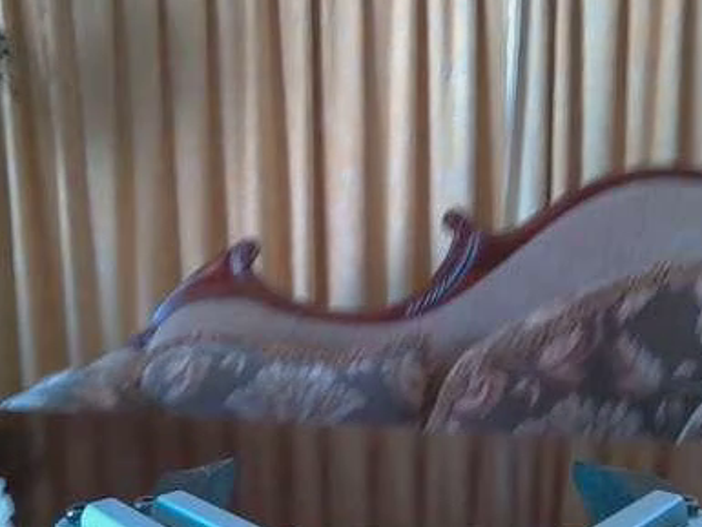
please estimate depth for the surface at 505,97
Answer: 228 cm.
Which one's nearer, the surface at 648,42 or the surface at 37,97?
Answer: The surface at 648,42.
What's the straight distance from the surface at 37,97 over to the surface at 505,97?
Answer: 163 cm.
Camera-to-surface at 619,48 range?
Answer: 224 cm.
Need the closer of the surface at 699,349 and the surface at 675,22 to the camera.
Answer: The surface at 699,349.
How long would a straight line from the surface at 648,42 to the surface at 699,349 be?
Answer: 119 cm.
How far does the surface at 619,48 sit from the surface at 675,22?
Answer: 18 cm.
